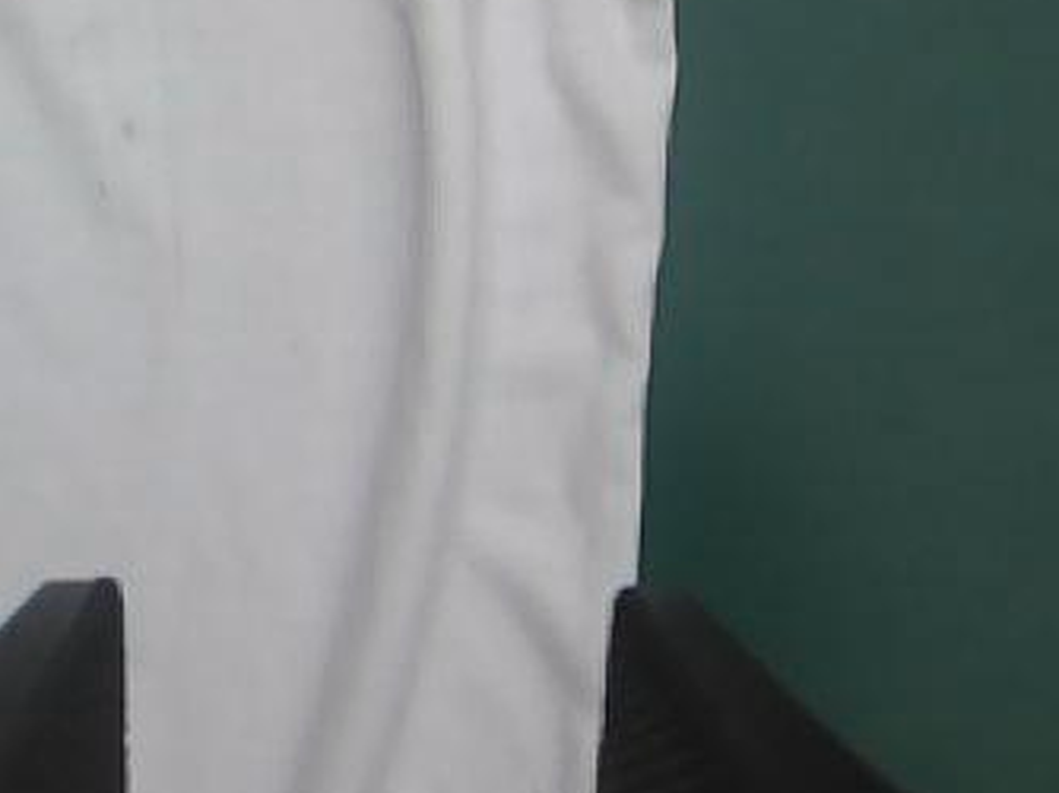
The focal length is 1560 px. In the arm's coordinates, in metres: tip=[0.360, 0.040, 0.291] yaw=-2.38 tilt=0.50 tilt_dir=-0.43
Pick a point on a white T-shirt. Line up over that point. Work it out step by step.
White T-shirt: pixel (1, 96)
Going straight down, the gripper lands at: (542, 549)
Offset right in the picture: about -0.123 m
Offset up in the picture: about 0.097 m
Picture right, in the arm's axes = (cos(yaw), sin(yaw)) = (cos(-2.38), sin(-2.38)) = (-0.724, -0.690)
Picture up, in the arm's axes = (-sin(yaw), cos(yaw)) = (0.690, -0.724)
Move = offset right * picture right + offset up * picture up = -0.123 * (-0.724, -0.690) + 0.097 * (0.690, -0.724) = (0.156, 0.015) m
Goal = tip + move = (0.360, 0.040) + (0.156, 0.015) = (0.516, 0.055) m
Distance to move = sqrt(0.156^2 + 0.015^2) = 0.157 m
Lined up before moving (within 0.02 m)? 0.157 >= 0.02, so no
